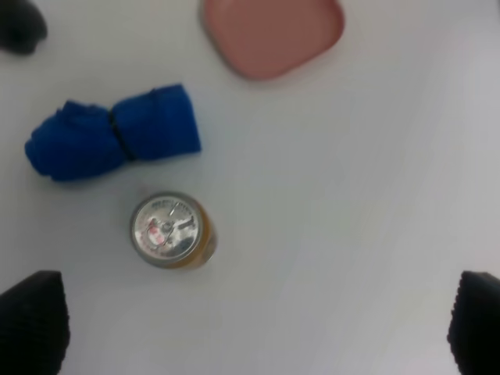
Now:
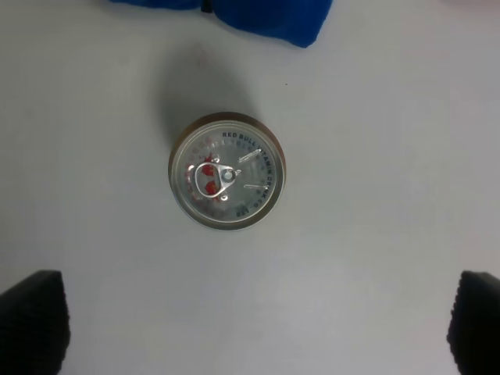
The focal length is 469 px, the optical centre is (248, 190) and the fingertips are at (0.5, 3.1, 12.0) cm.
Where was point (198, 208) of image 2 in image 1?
[156, 254]
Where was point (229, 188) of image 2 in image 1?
[170, 235]
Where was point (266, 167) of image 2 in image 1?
[187, 211]
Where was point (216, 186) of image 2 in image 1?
[162, 237]
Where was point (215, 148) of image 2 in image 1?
[151, 215]
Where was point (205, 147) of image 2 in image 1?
[146, 217]
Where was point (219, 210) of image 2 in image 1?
[170, 250]
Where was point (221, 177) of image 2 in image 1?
[163, 230]
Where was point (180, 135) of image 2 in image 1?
[131, 220]
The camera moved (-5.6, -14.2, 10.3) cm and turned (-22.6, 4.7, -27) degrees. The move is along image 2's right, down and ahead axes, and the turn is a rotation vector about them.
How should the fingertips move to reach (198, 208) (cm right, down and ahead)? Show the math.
Match in image 1: (156, 254)
Lens distortion: small
With the camera's turn undone = (156, 254) rotated by (22.6, -4.7, 27) degrees = (136, 10)
Parallax in y = 10 - 208 = -198 px
Pixels from centre = 10 - 190 = -180 px
Depth = (focal length * move down - pixels from centre * move ahead) / parallax = (469 * (-14.2) - (-180) * 10.3) / (-198) = (-6659.8 - (-1854)) / (-198) = -4805.8 / (-198) = 24.3 cm
Right of the camera = (x - centre x) * depth / focal length = (198 - 248) * 24.3 / 469 = -2.6 cm
Down from the camera = (y - centre y) * depth / focal length = (208 - 190) * 24.3 / 469 = 0.9 cm
From the fingertips = (right, down, depth) - fingertips = (-2.6, 0.9, 24.3) - (0.5, 3.1, 12.0) = (-3.1, -2.2, 12.3) cm
Between the fingers? no
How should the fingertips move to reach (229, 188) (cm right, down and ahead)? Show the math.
Match in image 1: (170, 235)
Lens distortion: small
With the camera's turn undone = (170, 235) rotated by (22.6, -4.7, 27) degrees = (158, -3)
Parallax in y = -3 - 188 = -191 px
Pixels from centre = -3 - 190 = -193 px
Depth = (focal length * move down - pixels from centre * move ahead) / parallax = (469 * (-14.2) - (-193) * 10.3) / (-191) = (-6659.8 - (-1987.9)) / (-191) = -4671.9 / (-191) = 24.5 cm
Right of the camera = (x - centre x) * depth / focal length = (229 - 248) * 24.5 / 469 = -1.0 cm
Down from the camera = (y - centre y) * depth / focal length = (188 - 190) * 24.5 / 469 = -0.1 cm
From the fingertips = (right, down, depth) - fingertips = (-1.0, -0.1, 24.5) - (0.5, 3.1, 12.0) = (-1.5, -3.2, 12.5) cm
Between the fingers? no
